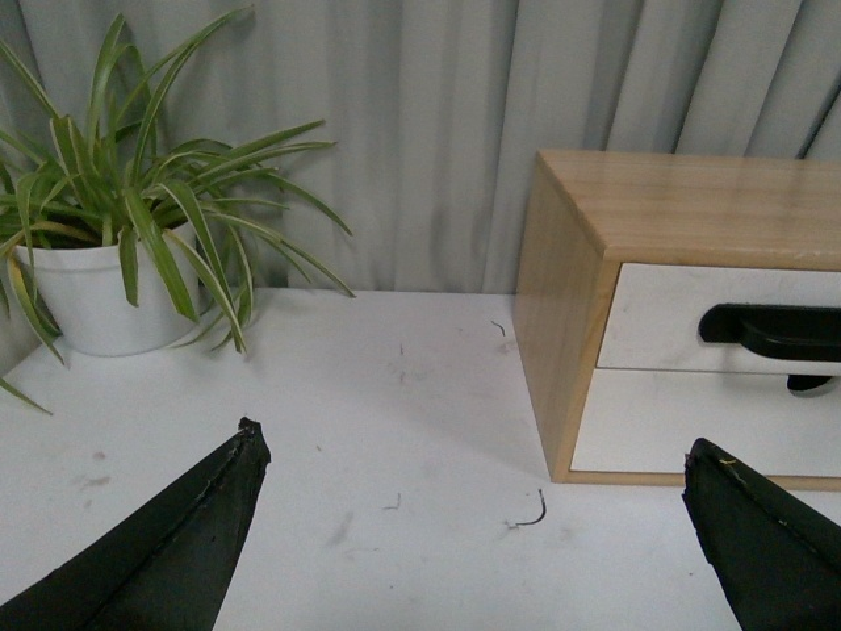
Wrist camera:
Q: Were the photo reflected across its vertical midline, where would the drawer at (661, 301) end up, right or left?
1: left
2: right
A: 1
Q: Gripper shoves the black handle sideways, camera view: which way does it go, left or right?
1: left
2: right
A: 2
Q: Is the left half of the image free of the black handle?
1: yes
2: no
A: 1
